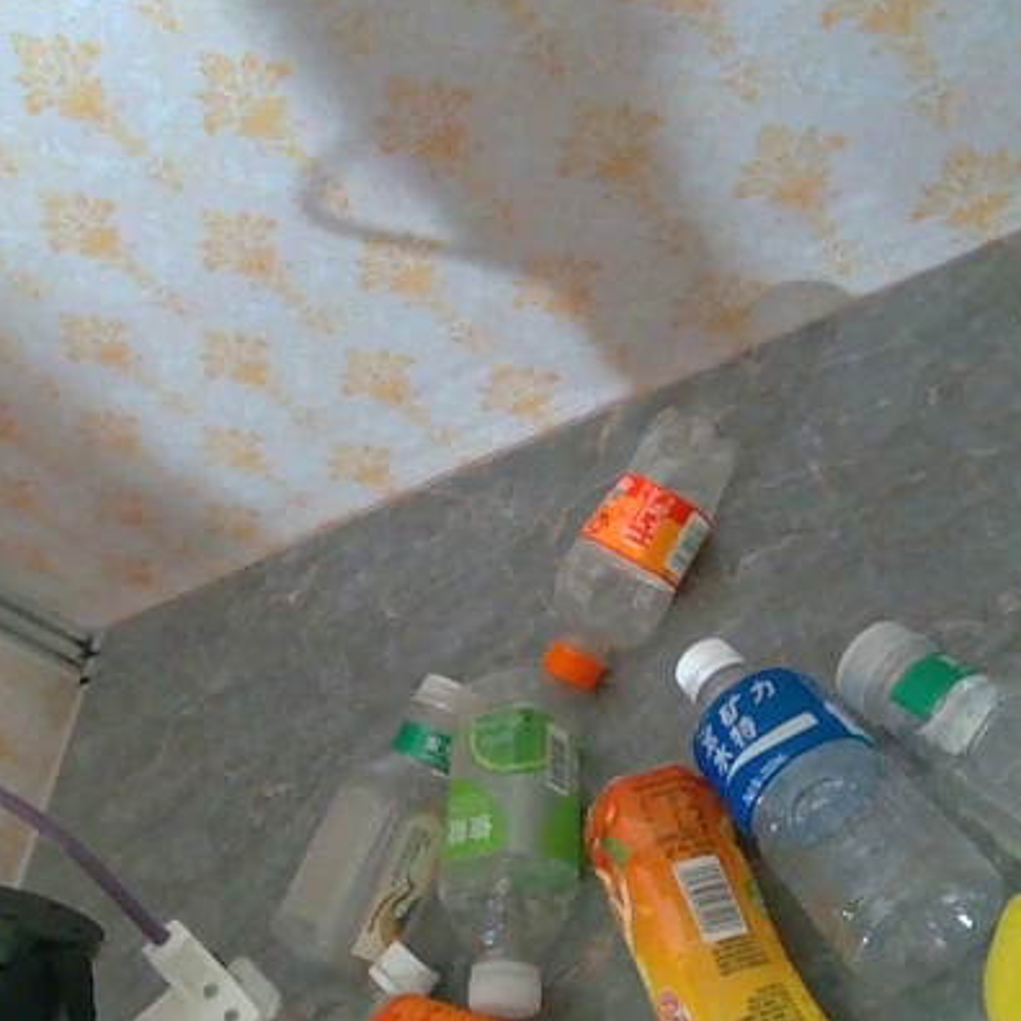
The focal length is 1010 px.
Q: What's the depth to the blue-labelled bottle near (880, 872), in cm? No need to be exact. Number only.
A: 36
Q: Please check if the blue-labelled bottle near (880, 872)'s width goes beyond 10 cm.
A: no
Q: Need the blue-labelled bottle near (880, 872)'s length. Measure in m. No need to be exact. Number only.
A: 0.16
